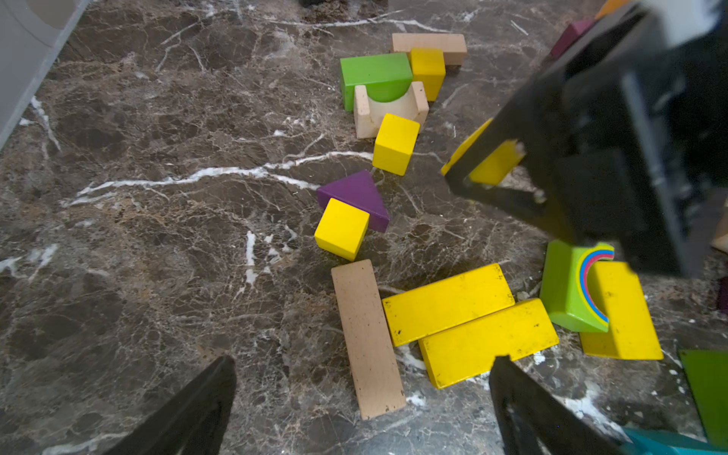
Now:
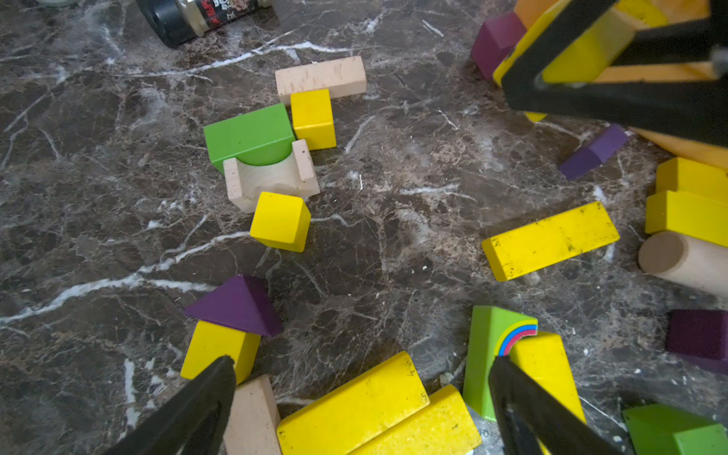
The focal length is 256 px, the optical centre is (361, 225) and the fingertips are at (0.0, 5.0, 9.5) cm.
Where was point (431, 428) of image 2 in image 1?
[516, 323]
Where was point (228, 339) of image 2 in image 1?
[355, 217]
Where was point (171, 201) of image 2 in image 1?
[294, 118]
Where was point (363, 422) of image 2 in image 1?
[457, 308]
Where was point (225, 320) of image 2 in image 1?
[353, 202]
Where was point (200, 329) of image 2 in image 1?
[332, 205]
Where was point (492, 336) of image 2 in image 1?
[575, 254]
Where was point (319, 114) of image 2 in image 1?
[434, 66]
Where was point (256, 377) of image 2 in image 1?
[365, 259]
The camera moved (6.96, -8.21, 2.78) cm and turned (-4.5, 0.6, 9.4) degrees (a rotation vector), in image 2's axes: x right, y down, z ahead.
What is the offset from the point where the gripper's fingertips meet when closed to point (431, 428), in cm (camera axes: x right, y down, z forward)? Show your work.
In image 1: (516, 323)
Lens distortion: small
Without the rotation = (516, 323) rotated by (4.5, -0.6, -9.4) degrees = (521, 275)
Disparity in y = 275 - 428 = -153 px
Pixels from centre = 275 - 225 = 50 px
Depth = (focal length * move down - pixels from centre * move ahead) / disparity = (256 * (-8.21) - 50 * 2.78) / (-153) = (-2101.76 - 139) / (-153) = -2240.76 / (-153) = 14.6 cm
Right of the camera ~ 4.0 cm
Down from the camera ~ 10.9 cm
Offset = (right, down, depth) - fingertips = (4.0, 10.9, 14.6) - (0.0, 5.0, 9.5) = (4.0, 5.9, 5.1) cm
Would closing now pinch that exact spot? no
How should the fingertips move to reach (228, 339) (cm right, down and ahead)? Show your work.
In image 1: (355, 217)
Lens distortion: small
Without the rotation = (355, 217) rotated by (4.5, -0.6, -9.4) degrees = (349, 198)
Disparity in y = 198 - 339 = -141 px
Pixels from centre = 198 - 225 = -27 px
Depth = (focal length * move down - pixels from centre * move ahead) / disparity = (256 * (-8.21) - (-27) * 2.78) / (-141) = (-2101.76 - (-75.06)) / (-141) = -2026.7 / (-141) = 14.4 cm
Right of the camera ~ -7.5 cm
Down from the camera ~ 6.0 cm
Offset = (right, down, depth) - fingertips = (-7.5, 6.0, 14.4) - (0.0, 5.0, 9.5) = (-7.5, 1.0, 4.9) cm
Would closing now pinch that exact spot? no
